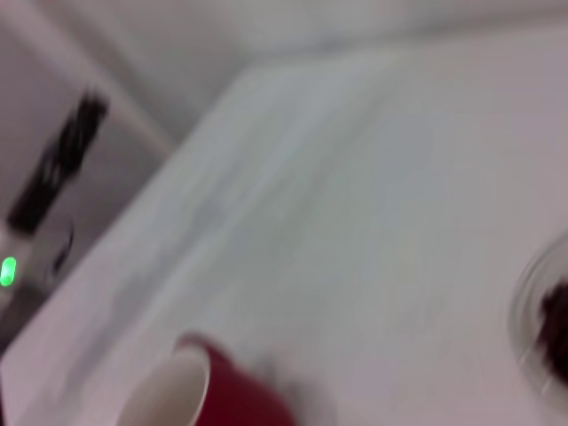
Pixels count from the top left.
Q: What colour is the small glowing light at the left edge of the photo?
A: Bright green
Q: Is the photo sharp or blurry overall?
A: Blurry
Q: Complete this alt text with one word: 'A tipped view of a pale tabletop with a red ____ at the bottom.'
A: Cup
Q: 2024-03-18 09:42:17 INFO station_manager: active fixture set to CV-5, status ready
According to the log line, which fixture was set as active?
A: The active fixture was set to CV-5.
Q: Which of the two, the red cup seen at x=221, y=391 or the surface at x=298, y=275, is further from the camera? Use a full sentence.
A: Comparing how far the red cup seen at x=221, y=391 and the surface at x=298, y=275 are from the camera, the farther is the surface at x=298, y=275.
